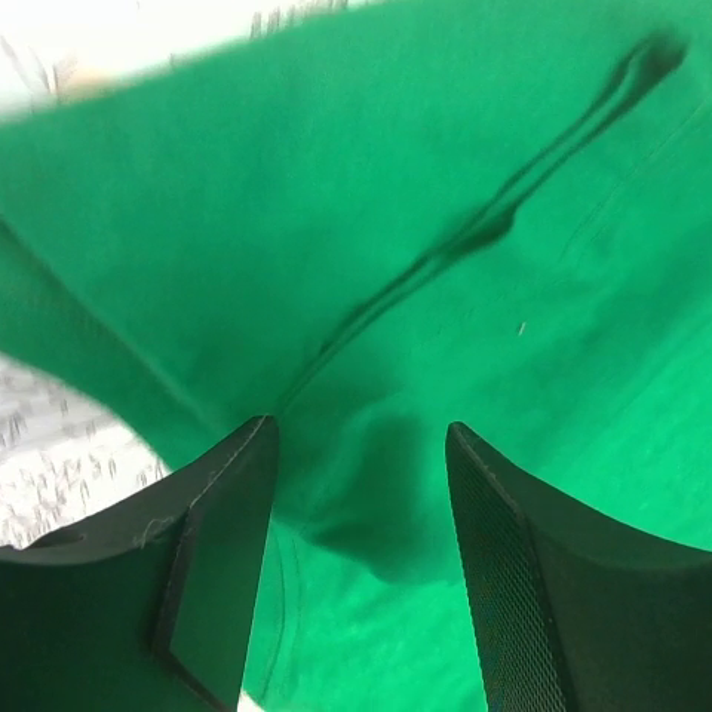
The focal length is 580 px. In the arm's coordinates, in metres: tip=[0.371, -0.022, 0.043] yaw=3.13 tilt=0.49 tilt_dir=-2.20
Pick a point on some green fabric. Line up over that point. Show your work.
Green fabric: pixel (493, 180)
Going straight down, the gripper lands at: (343, 405)
Error right in the picture ≈ 0.041 m
Error up in the picture ≈ 0.057 m
Picture right, in the arm's axes = (cos(yaw), sin(yaw)) = (cos(3.13), sin(3.13)) = (-1.000, 0.012)
Picture up, in the arm's axes = (-sin(yaw), cos(yaw)) = (-0.012, -1.000)
Move = error right × picture right + error up × picture up = 0.041 × (-1.000, 0.012) + 0.057 × (-0.012, -1.000) = (-0.042, -0.057) m
Target = tip + move = (0.371, -0.022) + (-0.042, -0.057) = (0.329, -0.079) m
Distance to move = √((-0.042)² + (-0.057)²) = 0.071 m
Lined up to begin with (within 0.02 m)? 0.071 ≥ 0.02, so no
